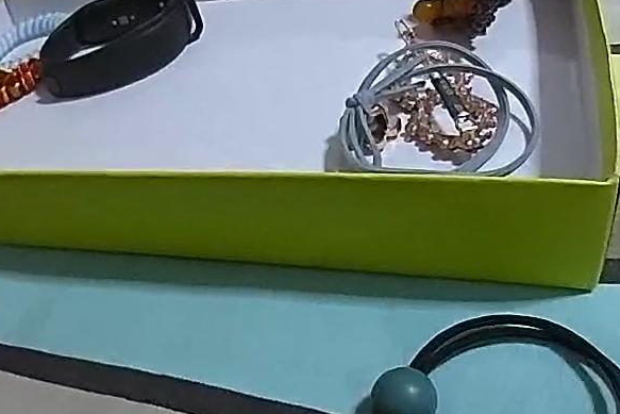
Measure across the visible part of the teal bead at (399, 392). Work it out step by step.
Real size ≈ 1.3 cm
Edges: (374, 384), (436, 405)
Apparent size = √((436 - 374)² + (405 - 384)²) = 65 px
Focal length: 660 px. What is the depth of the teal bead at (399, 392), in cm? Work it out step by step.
Depth = focal length · real size / apparent size = 660 · 1.3 / 65 = 13.2 cm
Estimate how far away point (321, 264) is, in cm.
15.7
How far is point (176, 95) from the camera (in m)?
0.216
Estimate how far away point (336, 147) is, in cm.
18.6
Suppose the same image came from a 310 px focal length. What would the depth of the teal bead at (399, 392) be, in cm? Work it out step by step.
Depth = focal length · real size / apparent size = 310 · 1.3 / 65 = 6.2 cm
